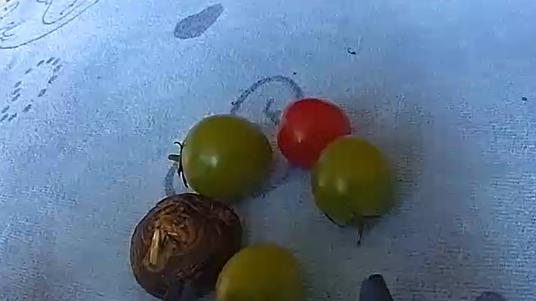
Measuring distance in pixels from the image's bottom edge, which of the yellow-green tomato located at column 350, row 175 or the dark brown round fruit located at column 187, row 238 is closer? the dark brown round fruit
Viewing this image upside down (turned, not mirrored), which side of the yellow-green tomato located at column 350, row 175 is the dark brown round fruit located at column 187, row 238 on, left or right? right
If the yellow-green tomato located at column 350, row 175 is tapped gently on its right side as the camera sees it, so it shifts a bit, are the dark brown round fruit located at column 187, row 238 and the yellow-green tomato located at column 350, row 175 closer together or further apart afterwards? closer together
